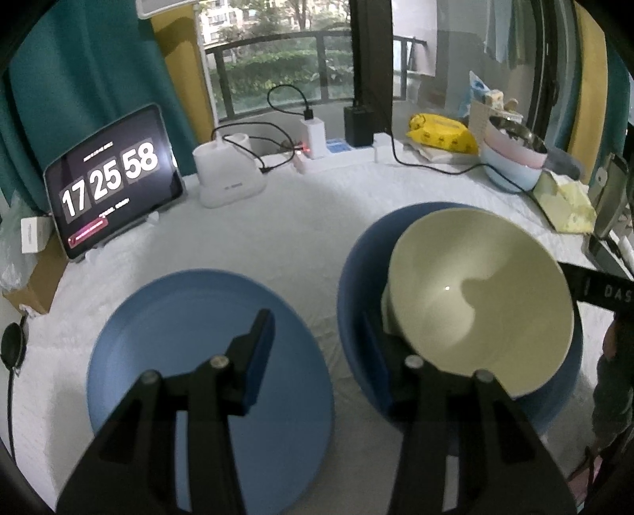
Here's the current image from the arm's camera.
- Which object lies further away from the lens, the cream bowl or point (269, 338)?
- the cream bowl
